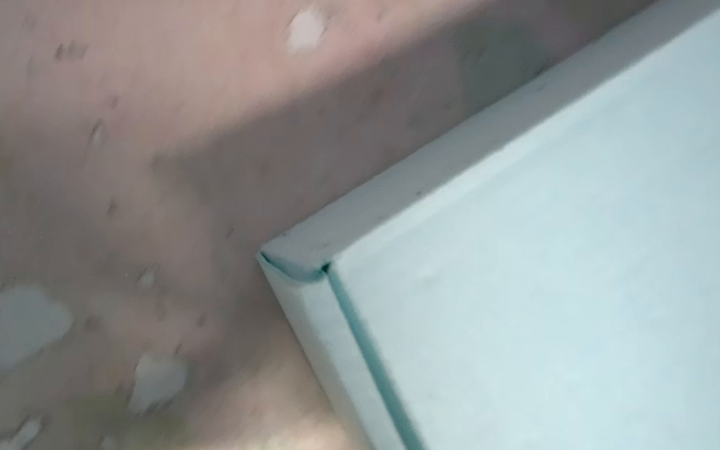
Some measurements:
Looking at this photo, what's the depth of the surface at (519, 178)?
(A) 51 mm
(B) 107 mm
(B)
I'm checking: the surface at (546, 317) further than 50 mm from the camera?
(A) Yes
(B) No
(A)
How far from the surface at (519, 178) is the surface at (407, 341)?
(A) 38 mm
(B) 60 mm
(A)
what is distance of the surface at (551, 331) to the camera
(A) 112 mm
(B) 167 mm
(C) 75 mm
(A)
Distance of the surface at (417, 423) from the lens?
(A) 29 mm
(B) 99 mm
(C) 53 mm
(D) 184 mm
(B)
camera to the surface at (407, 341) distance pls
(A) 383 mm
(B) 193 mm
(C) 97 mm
(C)
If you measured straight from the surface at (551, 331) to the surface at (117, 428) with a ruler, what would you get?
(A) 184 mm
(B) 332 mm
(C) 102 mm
(C)
